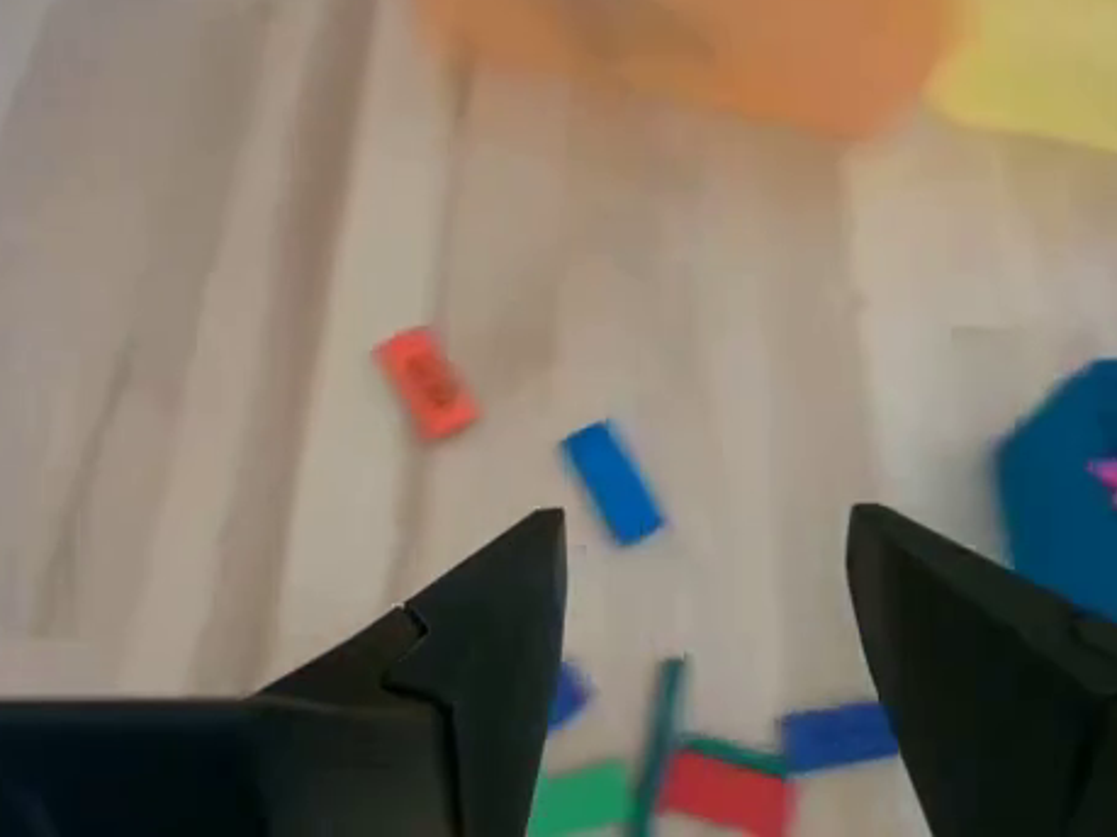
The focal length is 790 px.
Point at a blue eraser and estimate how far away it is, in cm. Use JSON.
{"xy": [614, 482], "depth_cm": 30.8}
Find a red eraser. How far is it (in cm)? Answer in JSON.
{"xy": [424, 380], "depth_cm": 30.9}
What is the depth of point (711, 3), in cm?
42.0
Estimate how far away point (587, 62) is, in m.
0.390
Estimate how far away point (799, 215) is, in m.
0.379
